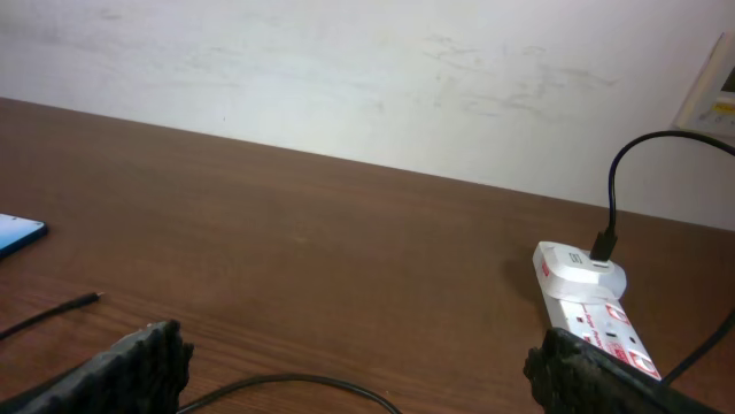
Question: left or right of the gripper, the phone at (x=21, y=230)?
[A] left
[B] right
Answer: A

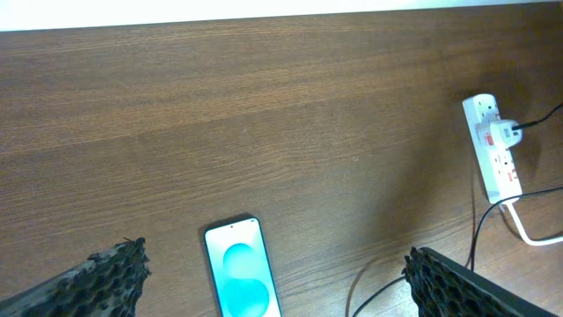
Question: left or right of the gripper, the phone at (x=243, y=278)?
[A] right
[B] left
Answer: B

